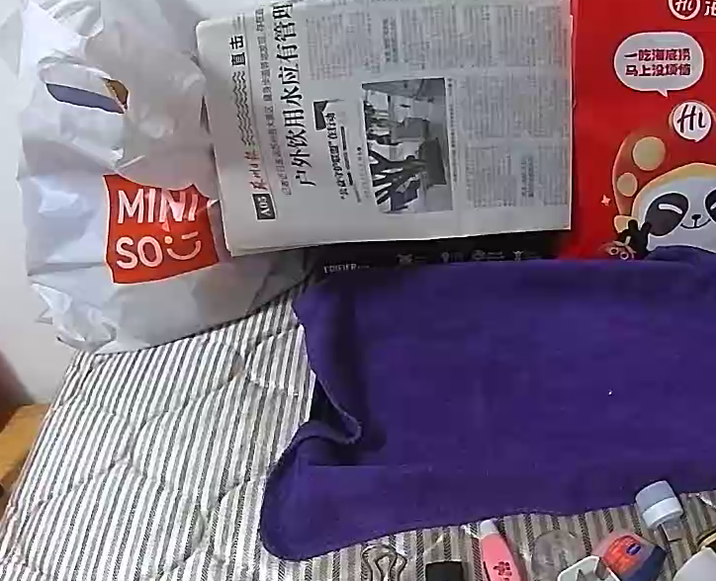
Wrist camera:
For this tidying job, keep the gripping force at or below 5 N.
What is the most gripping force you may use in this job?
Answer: You may use at most 5 N of gripping force.
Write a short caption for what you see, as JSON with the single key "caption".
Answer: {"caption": "A purple cloth, a folded newspaper, shopping bags and small items on a striped quilted surface"}
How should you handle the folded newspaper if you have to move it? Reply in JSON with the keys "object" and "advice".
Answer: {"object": "folded newspaper", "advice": "Grip all the folded layers together and lift gently so the pages don't tear or slide apart."}
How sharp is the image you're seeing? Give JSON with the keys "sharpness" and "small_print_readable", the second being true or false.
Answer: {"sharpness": "somewhat soft", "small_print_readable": false}
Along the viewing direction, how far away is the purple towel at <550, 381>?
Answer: 40.3cm
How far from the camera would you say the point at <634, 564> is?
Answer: 26.2cm
